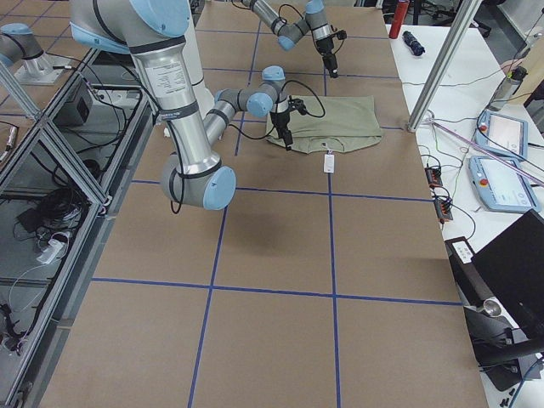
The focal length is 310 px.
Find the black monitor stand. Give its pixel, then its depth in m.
(498, 348), 0.973 m
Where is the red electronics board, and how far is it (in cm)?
(433, 174), 137.5 cm
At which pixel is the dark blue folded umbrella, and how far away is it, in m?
(410, 39), 2.043 m
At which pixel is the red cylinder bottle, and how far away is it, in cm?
(400, 13), 197.9 cm
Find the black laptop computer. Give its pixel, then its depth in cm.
(507, 267), 88.3 cm
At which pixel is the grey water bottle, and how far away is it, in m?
(514, 77), 1.551 m
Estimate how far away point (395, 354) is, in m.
0.908
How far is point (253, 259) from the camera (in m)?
1.077
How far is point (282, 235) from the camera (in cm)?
112.9
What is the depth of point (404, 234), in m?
1.131
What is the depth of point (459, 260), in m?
1.110
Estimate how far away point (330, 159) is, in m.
1.337
